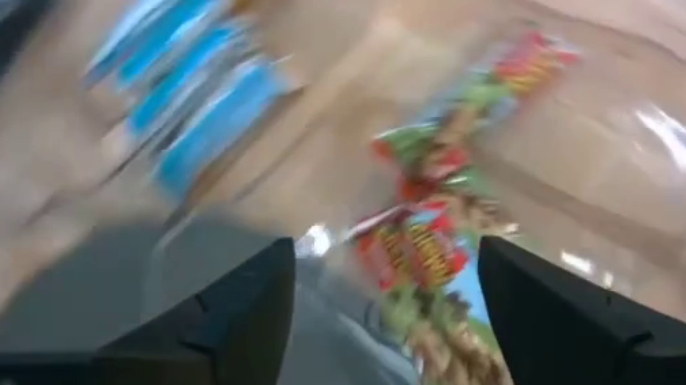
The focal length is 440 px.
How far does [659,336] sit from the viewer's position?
0.196 ft

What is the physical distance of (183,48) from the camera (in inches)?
12.42

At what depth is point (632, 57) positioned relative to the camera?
0.243 meters

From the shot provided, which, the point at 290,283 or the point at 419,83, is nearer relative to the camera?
the point at 290,283

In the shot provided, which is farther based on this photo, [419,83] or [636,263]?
[419,83]

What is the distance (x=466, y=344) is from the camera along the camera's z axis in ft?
0.727

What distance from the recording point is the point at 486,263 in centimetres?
10.3

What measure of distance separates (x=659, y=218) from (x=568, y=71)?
0.095m

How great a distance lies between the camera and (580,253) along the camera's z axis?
9.26 inches

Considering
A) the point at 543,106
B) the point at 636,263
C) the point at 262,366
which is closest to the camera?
the point at 262,366

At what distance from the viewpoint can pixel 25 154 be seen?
0.359 meters

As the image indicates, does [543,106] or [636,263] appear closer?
[636,263]

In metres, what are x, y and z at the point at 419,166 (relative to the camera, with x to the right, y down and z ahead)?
(0.043, -0.014, 0.245)

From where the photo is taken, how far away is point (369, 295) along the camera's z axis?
0.865 feet

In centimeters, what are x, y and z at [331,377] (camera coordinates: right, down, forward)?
(-0.7, 10.9, 26.2)

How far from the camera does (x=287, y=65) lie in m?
0.304

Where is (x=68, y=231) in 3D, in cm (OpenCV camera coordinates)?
(-20.3, 2.9, 33.3)

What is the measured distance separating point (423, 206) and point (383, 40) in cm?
12.0

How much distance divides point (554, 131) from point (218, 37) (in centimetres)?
23.2

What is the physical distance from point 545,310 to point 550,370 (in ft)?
0.034

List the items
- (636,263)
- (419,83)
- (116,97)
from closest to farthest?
(636,263), (419,83), (116,97)

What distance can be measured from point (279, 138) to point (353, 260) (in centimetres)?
9.5

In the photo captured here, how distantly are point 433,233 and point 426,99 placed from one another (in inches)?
3.52
